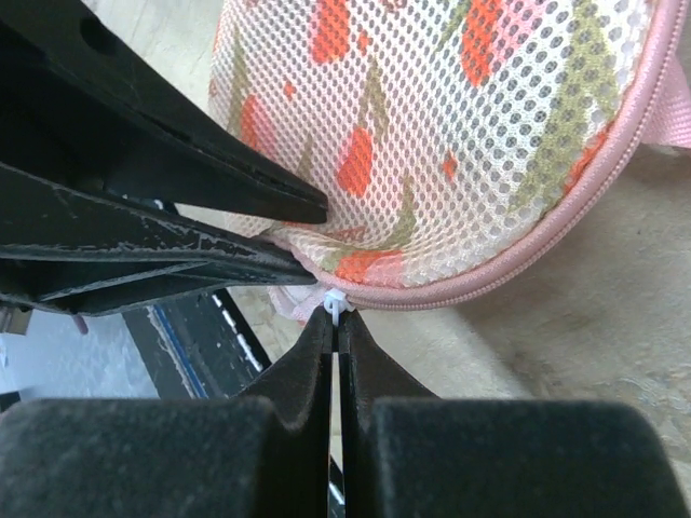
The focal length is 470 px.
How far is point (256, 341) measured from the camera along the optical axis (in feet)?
0.83

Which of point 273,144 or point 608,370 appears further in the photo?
point 273,144

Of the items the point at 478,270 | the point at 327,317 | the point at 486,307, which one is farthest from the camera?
the point at 486,307

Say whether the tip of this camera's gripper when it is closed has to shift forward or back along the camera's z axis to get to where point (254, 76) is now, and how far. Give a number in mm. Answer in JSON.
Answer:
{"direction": "forward", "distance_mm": 20}

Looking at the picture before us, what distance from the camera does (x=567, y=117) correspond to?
92mm

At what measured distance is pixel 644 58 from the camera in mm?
83

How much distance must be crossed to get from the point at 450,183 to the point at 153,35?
276 millimetres

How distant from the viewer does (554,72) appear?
9.5 cm

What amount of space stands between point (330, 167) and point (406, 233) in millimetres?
40

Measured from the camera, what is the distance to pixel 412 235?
4.81 inches

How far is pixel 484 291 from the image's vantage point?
0.11 meters

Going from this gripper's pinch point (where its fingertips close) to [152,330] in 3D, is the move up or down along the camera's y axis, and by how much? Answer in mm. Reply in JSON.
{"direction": "down", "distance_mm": 33}

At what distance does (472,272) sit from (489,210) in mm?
14

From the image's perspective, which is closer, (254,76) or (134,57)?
(134,57)

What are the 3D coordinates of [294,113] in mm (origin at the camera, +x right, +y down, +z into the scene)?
(-18, -50, 160)

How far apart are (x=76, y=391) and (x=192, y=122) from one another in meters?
0.45

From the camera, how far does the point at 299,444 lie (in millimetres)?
46

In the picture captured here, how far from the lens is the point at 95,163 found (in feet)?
0.46

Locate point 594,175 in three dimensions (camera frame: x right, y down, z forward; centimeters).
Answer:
(4.6, -1.6, 8.7)

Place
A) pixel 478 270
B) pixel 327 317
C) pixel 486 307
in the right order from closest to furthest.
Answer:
pixel 478 270, pixel 327 317, pixel 486 307

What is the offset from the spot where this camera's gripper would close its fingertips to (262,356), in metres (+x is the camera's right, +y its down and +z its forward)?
(-0.042, 0.035, 0.101)

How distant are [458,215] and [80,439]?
9.5 centimetres

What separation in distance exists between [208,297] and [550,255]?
0.654 feet

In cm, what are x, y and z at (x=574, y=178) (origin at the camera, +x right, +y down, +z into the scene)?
(4.4, -1.5, 8.9)

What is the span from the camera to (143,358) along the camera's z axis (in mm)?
341

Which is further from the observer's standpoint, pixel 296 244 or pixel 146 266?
pixel 296 244

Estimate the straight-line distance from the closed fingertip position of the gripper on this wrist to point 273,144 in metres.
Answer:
0.07
